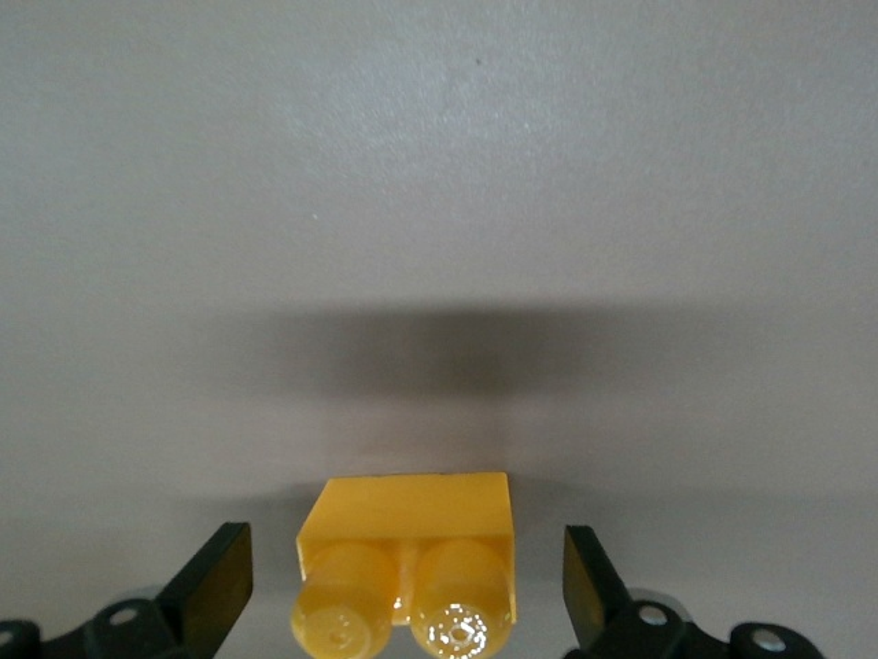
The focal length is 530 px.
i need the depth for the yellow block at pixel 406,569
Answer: About 14.8cm
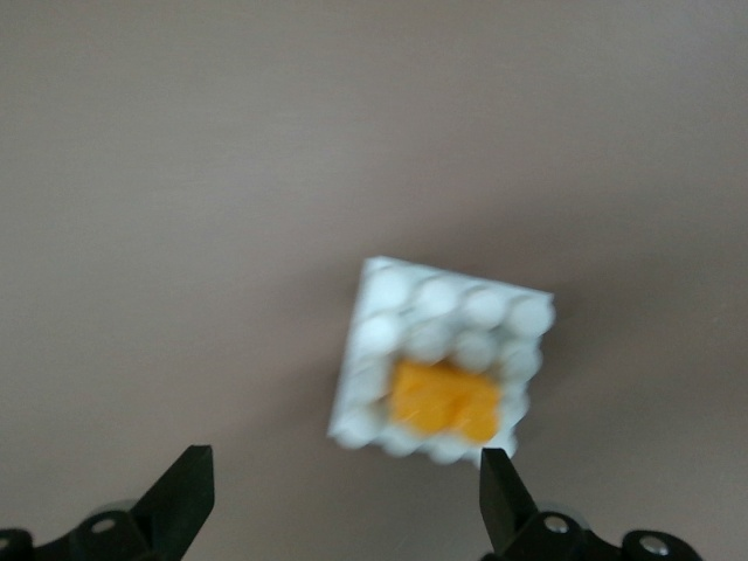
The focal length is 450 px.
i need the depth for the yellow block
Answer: About 28.2cm
